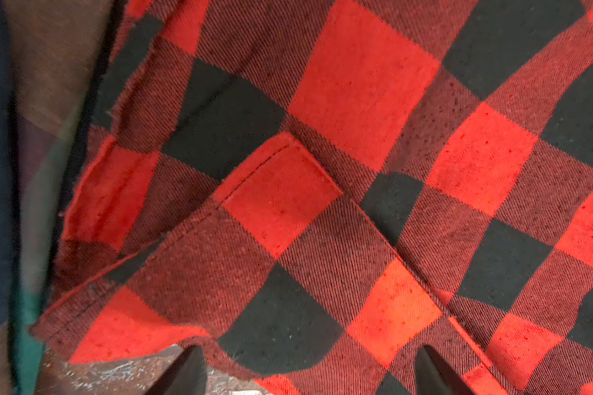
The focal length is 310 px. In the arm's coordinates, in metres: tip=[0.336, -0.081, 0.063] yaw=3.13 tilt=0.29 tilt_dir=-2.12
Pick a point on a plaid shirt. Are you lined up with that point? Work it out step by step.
Plaid shirt: at (421, 135)
Spot straight below the gripper: (294, 296)
Gap right in the picture ≈ 0.053 m
Gap up in the picture ≈ 0.062 m
Picture right, in the arm's axes = (cos(yaw), sin(yaw)) = (cos(3.13), sin(3.13)) = (-1.000, 0.012)
Picture up, in the arm's axes = (-sin(yaw), cos(yaw)) = (-0.012, -1.000)
Move = gap right × picture right + gap up × picture up = 0.053 × (-1.000, 0.012) + 0.062 × (-0.012, -1.000) = (-0.054, -0.061) m
New position = tip + move = (0.336, -0.081) + (-0.054, -0.061) = (0.282, -0.142) m
Distance to move = √((-0.054)² + (-0.061)²) = 0.081 m
Lined up (within 0.02 m)? 0.081 ≥ 0.02, so no
